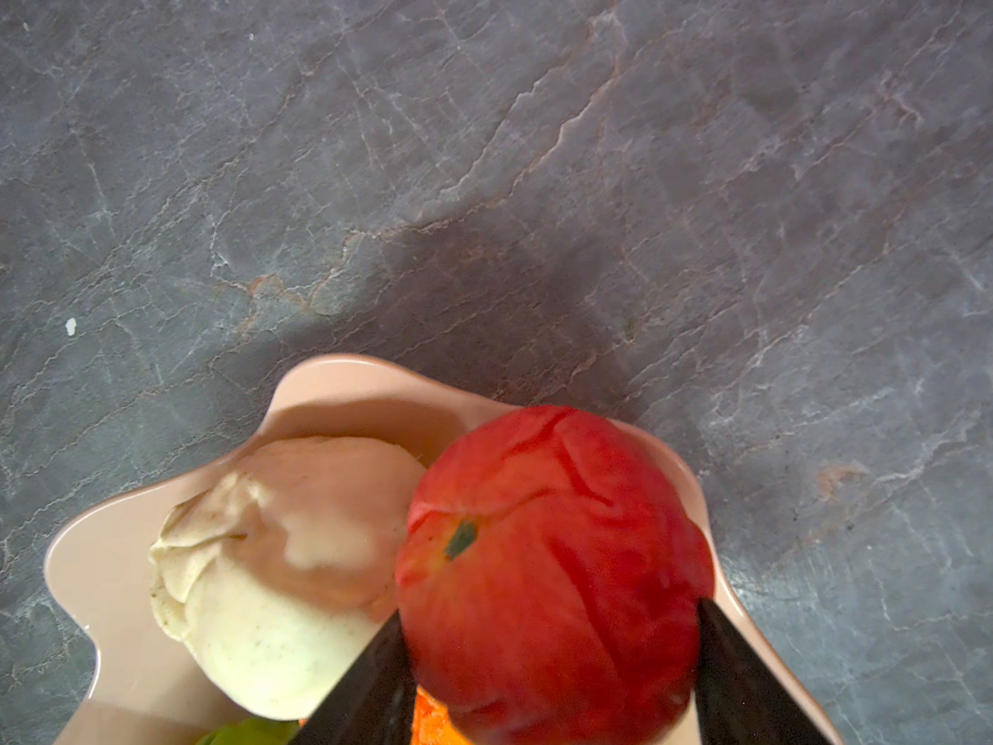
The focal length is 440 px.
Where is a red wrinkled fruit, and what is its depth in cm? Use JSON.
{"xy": [546, 555], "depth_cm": 7.8}
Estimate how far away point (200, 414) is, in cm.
20.0
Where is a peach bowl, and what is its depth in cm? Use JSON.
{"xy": [151, 706], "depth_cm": 15.8}
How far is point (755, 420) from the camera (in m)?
0.180
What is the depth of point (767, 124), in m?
0.176
